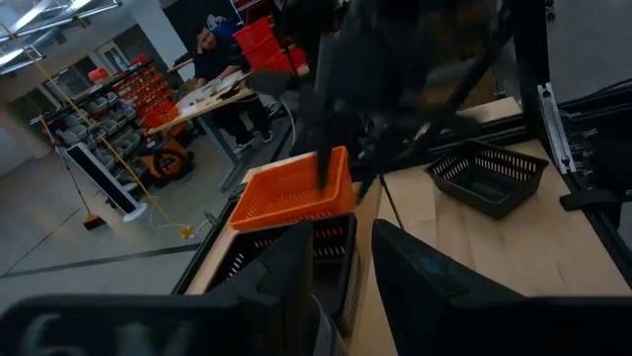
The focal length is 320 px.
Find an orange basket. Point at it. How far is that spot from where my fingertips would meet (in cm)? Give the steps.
Where the fingertips would meet: pixel (348, 236), depth ≈ 11.0 cm
Orange basket: pixel (283, 199), depth ≈ 48.8 cm
Forward = object depth − fingertip depth = 48.8 − 11.0 = 37.8 cm
Right of the fingertips ≈ -6.3 cm
Down from the fingertips ≈ 0.9 cm
Straight-line distance = √(forward² + right² + down²) = √(37.8² + (-6.3)² + 0.9²) = 38.3 cm
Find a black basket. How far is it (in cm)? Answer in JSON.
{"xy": [484, 173], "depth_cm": 59.4}
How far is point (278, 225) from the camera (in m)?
0.379
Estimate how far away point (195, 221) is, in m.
2.783
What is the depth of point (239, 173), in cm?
322.4
